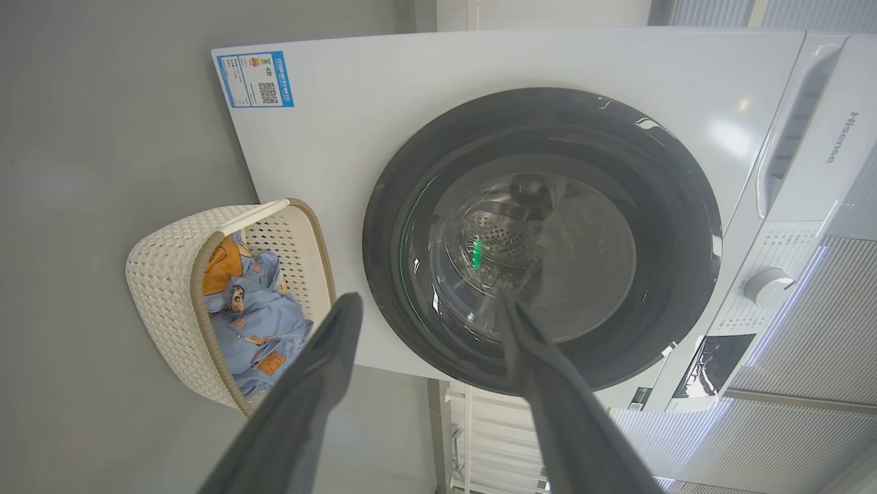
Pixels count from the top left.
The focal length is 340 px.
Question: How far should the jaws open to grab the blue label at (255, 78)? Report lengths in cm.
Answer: ~6.7 centimetres

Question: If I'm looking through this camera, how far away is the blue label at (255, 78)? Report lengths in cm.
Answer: ~44.1 centimetres

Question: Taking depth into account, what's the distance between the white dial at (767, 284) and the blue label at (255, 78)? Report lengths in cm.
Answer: ~69.3 centimetres

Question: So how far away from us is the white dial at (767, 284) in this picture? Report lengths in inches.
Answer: ~15.9 inches

